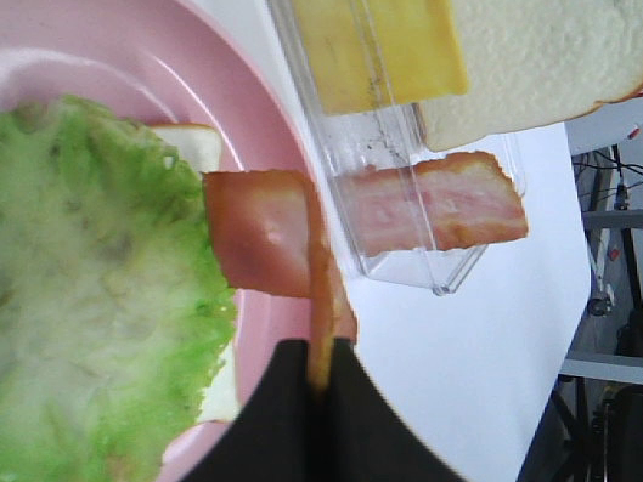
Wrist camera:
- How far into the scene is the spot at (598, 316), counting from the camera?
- Approx. 3301 millimeters.
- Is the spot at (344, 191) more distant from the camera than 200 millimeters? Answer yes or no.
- Yes.
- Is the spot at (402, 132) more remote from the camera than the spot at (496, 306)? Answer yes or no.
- No.
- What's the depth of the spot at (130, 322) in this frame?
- Approx. 181 millimeters.
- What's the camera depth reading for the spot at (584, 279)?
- Approx. 672 millimeters.
